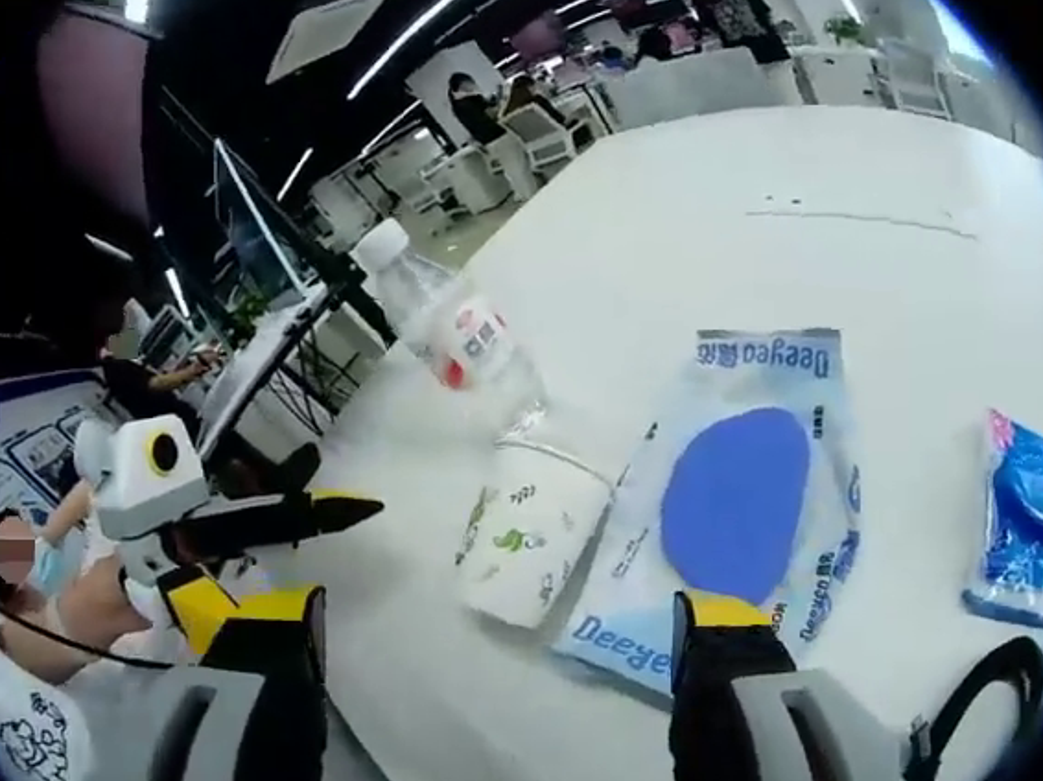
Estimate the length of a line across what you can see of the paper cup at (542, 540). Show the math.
True size ≈ 5.3 cm
Edge pixels: (475, 513), (579, 555)
Size in pixels = √((579 − 475)² + (555 − 513)²) = 112 px
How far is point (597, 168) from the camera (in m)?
0.62
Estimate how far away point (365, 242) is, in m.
0.19
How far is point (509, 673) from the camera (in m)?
0.18
